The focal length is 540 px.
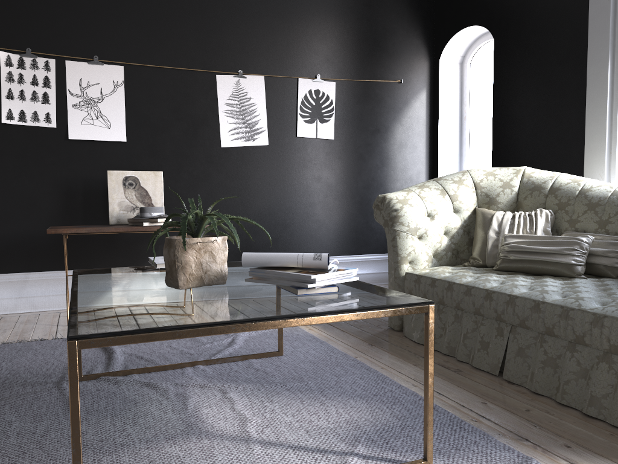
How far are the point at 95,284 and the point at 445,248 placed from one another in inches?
94.9

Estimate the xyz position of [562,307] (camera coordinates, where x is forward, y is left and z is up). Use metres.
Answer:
(2.40, -1.14, -0.29)

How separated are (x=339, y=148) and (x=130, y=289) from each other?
148 inches

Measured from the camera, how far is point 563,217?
137 inches

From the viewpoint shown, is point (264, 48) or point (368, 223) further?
point (368, 223)

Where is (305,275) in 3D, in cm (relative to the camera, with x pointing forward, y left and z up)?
(181, 1, -11)

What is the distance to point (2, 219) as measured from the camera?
4.32 metres

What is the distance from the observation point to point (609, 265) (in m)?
2.96

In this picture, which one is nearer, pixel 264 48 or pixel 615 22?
pixel 615 22

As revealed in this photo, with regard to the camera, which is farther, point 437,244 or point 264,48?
point 264,48

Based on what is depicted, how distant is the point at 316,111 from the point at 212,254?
356 cm

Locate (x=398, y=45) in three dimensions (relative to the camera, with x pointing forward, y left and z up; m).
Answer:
(5.66, -0.95, 2.08)

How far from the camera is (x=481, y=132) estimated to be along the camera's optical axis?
5.69m

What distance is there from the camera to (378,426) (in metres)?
2.11

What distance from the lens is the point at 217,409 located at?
230cm

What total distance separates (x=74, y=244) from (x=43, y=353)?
5.12 feet

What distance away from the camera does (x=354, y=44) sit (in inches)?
215

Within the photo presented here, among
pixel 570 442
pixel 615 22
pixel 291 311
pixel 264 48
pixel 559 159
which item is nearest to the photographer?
pixel 291 311

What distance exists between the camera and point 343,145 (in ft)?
18.0

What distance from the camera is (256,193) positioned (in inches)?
203

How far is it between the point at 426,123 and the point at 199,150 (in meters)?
2.52

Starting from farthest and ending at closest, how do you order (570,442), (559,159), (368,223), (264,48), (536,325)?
(368,223) > (264,48) > (559,159) > (536,325) > (570,442)

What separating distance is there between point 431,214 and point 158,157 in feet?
8.17
